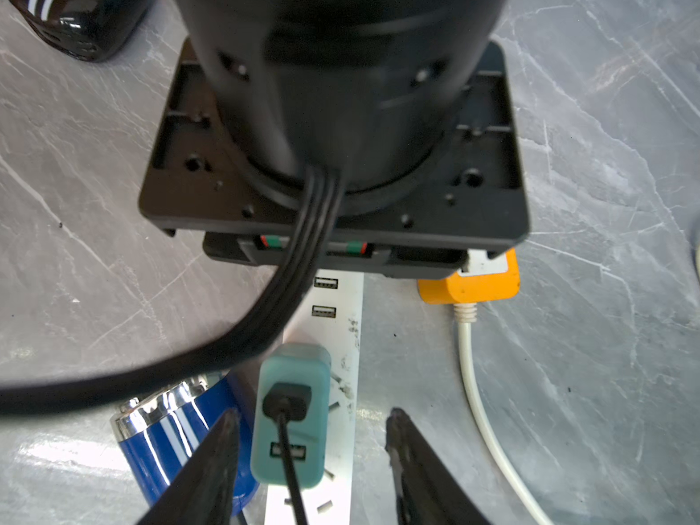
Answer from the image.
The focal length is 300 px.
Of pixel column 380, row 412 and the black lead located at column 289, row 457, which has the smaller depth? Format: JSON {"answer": "black lead located at column 289, row 457"}
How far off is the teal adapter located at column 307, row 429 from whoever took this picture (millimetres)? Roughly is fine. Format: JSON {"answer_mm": 113}
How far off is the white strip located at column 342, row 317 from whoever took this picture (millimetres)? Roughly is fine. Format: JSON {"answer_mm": 162}
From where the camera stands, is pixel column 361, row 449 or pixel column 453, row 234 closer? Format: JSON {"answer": "pixel column 453, row 234"}
